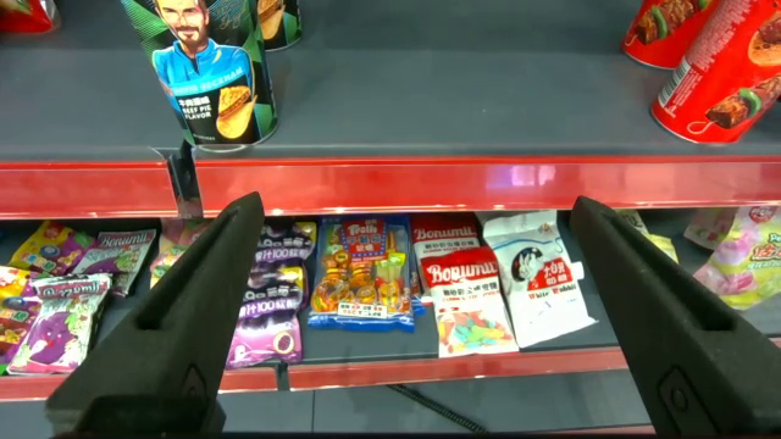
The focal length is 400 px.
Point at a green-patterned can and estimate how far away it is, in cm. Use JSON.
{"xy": [201, 46], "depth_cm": 21.5}
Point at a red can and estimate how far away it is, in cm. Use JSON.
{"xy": [723, 89], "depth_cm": 27.0}
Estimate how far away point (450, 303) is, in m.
0.627
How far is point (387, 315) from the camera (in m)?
0.608
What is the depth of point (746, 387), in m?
0.066
